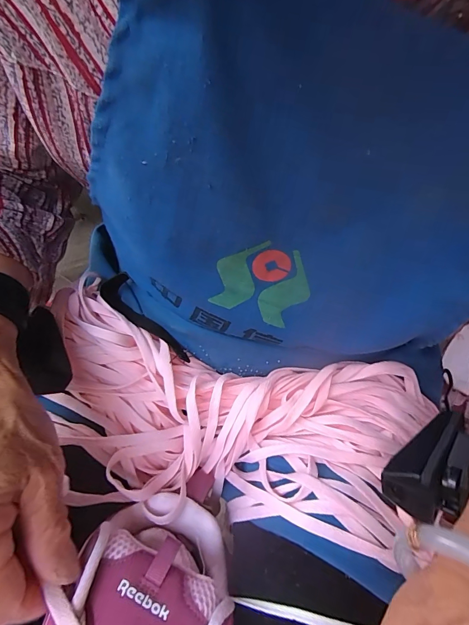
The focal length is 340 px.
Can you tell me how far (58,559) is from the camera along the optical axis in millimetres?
172

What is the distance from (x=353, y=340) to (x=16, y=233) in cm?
25.6

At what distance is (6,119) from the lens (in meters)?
0.22

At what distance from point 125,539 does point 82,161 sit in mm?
241

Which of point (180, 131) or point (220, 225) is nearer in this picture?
point (180, 131)

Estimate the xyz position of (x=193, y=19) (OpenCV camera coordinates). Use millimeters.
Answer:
(-16, -116, 135)

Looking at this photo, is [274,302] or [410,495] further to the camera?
[274,302]

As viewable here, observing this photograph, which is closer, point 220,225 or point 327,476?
point 220,225

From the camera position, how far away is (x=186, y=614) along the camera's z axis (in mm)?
179

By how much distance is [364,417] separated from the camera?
0.861 ft

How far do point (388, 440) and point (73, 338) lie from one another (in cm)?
26.0

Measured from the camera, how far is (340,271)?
0.22m

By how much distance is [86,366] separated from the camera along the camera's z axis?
276mm

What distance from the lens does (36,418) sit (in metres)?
0.18

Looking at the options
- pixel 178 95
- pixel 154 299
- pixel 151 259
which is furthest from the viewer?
pixel 154 299

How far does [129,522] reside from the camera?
24.5cm

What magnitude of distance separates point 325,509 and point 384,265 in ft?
0.52

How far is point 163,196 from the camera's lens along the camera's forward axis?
0.19 meters

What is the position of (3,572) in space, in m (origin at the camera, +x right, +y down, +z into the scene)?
(-0.102, 0.116, 0.152)

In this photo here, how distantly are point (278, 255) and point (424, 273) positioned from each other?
0.276 ft

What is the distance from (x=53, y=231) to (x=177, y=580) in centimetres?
26.4

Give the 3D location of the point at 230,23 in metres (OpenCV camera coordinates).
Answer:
(-0.002, -0.111, 0.131)

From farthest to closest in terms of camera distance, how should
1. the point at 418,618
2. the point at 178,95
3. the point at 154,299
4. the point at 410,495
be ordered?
the point at 154,299 → the point at 410,495 → the point at 178,95 → the point at 418,618
